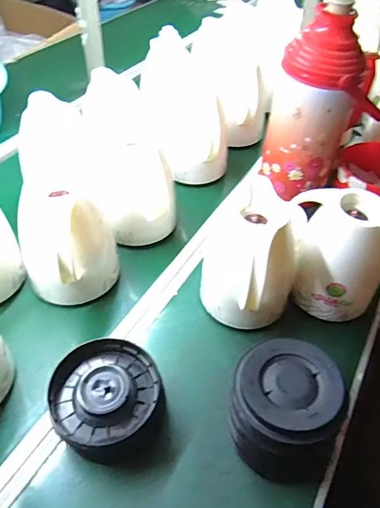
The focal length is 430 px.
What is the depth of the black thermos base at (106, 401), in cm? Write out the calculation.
Edges: (106, 338), (106, 465)
Actual size ≈ 16.5 cm
Apparent size = 465 - 338 = 127 px
Depth = focal length · actual size / apparent size = 430 · 16.5 / 127 = 55.9 cm
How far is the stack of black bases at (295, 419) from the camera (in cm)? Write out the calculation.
Edges: (288, 338), (288, 483)
Actual size ≈ 18.2 cm
Apparent size = 483 - 338 = 145 px
Depth = focal length · actual size / apparent size = 430 · 18.2 / 145 = 54.0 cm
